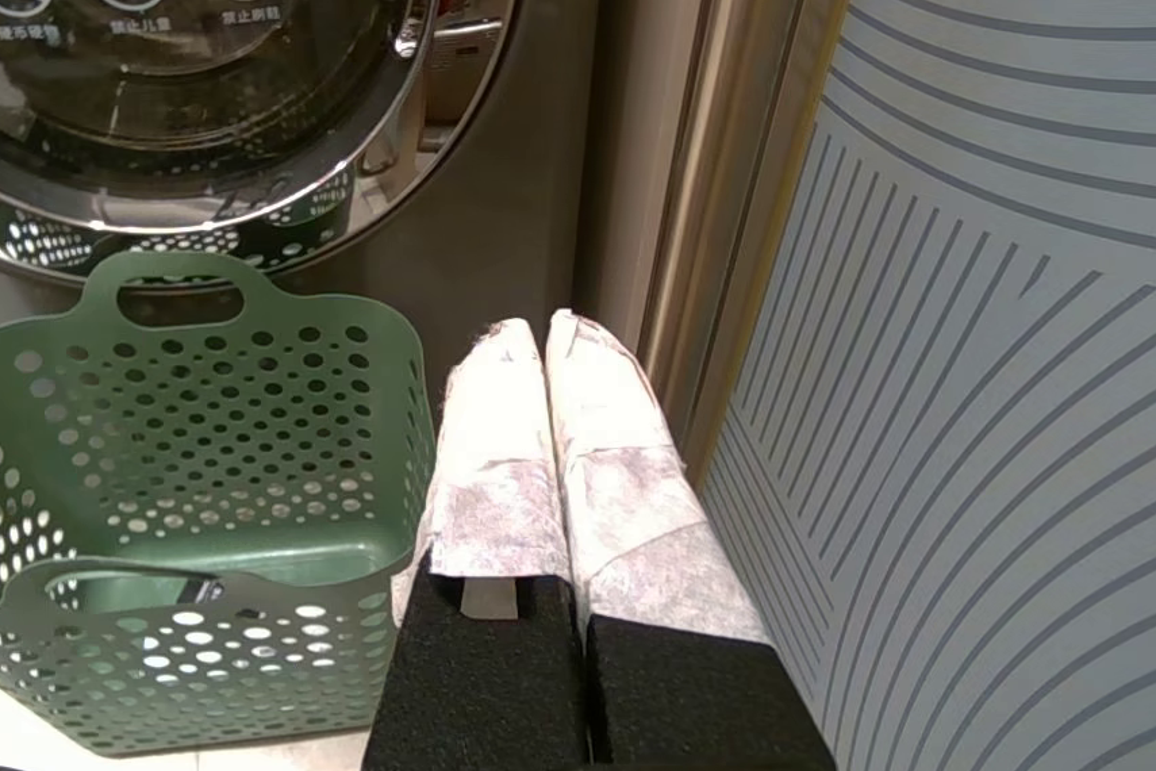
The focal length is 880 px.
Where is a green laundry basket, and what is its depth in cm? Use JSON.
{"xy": [150, 502], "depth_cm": 84.6}
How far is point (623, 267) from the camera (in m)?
0.85
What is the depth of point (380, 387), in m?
0.77
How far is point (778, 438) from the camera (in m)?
0.42
